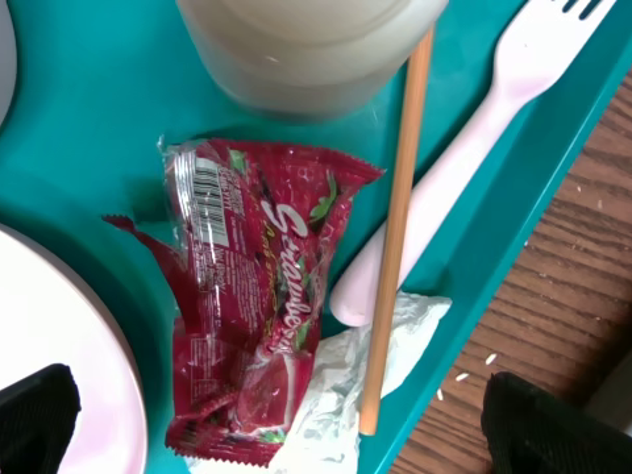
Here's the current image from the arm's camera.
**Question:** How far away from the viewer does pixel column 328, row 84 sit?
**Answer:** 3.4 in, roughly.

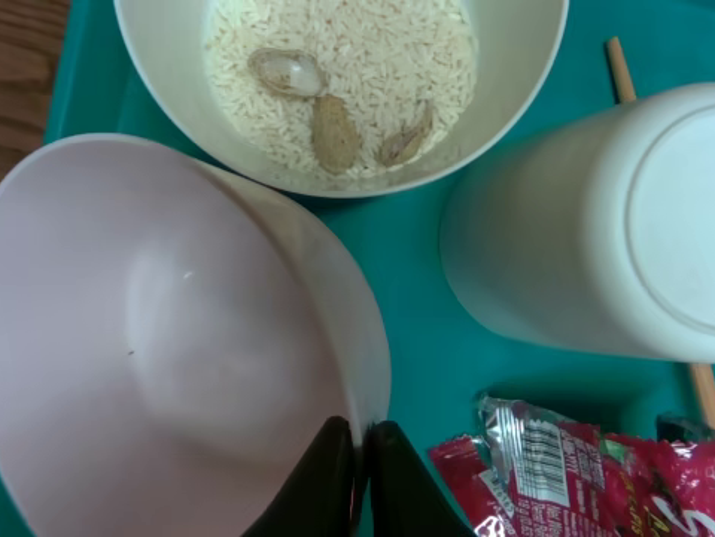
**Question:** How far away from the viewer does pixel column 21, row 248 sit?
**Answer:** 4.5 in, roughly.

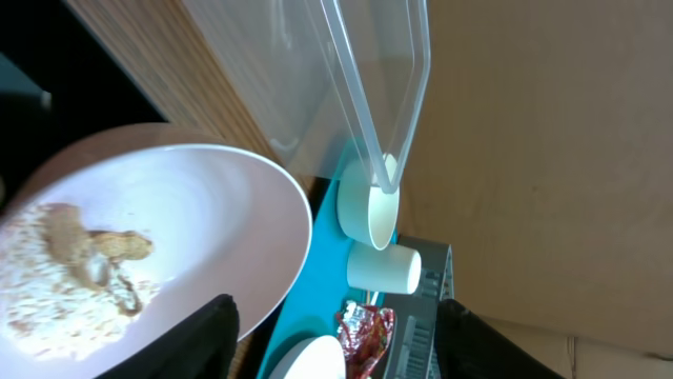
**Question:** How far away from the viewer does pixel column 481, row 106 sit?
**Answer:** 20.8 in, roughly.

